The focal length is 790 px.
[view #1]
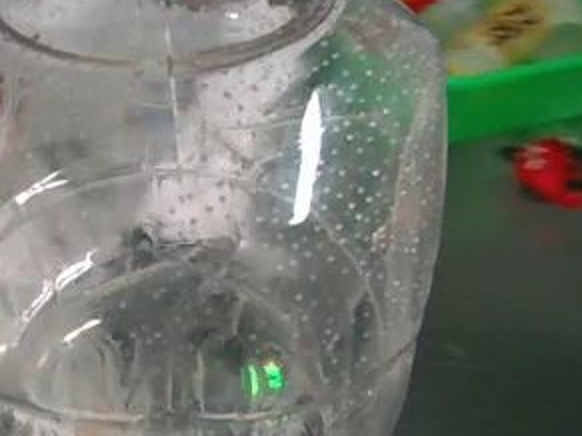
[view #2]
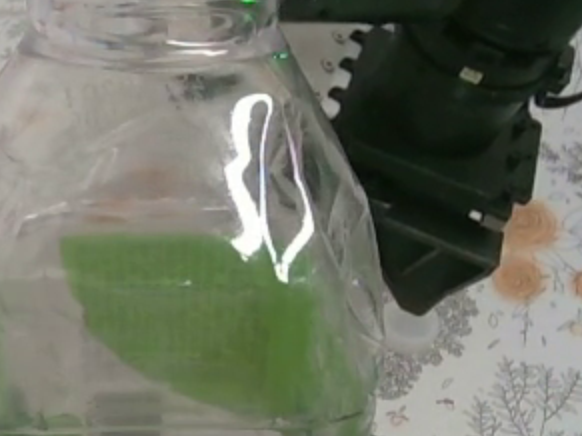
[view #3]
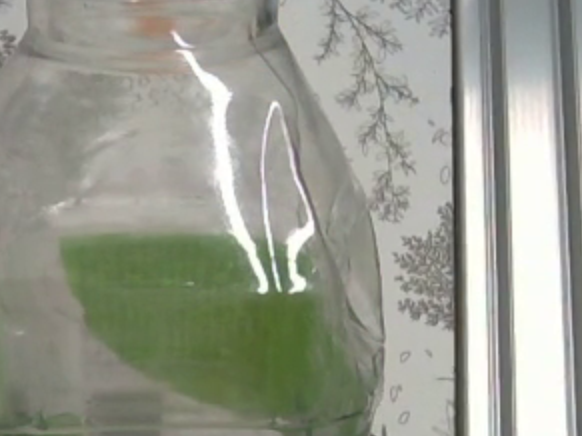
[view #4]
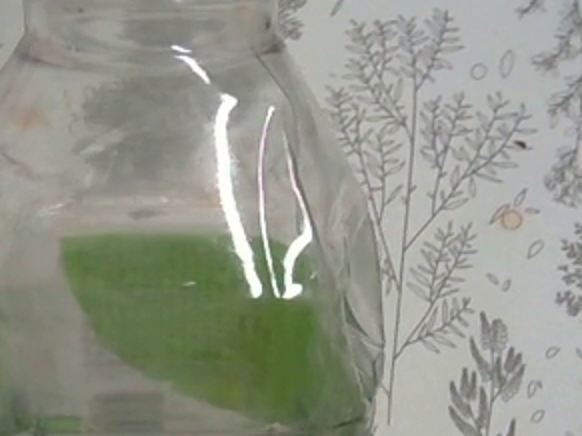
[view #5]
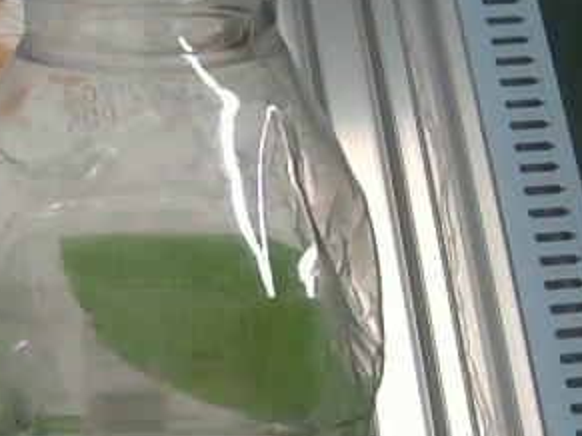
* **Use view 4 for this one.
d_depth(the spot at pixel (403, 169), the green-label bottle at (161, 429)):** 10.0 inches
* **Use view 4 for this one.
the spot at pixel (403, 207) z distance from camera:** 13.0 inches
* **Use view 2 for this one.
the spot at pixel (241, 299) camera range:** 3.2 inches
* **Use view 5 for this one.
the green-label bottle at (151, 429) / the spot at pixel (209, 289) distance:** 0.6 inches
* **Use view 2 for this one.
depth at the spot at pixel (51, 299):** 3.1 inches
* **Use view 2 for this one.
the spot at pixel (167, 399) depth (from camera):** 3.1 inches
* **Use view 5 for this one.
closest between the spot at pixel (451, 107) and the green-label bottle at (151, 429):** the green-label bottle at (151, 429)
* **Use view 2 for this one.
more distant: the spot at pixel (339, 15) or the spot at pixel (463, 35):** the spot at pixel (463, 35)
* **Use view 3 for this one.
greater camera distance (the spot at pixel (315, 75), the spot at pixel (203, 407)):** the spot at pixel (315, 75)
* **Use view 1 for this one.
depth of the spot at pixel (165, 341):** 2.9 inches
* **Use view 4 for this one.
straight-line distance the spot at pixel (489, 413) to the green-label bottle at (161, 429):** 9.9 inches
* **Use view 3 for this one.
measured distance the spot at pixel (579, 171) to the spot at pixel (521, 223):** 1.3 inches
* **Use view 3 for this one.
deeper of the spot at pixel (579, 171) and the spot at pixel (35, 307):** the spot at pixel (579, 171)
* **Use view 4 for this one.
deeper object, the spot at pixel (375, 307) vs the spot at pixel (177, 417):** the spot at pixel (375, 307)
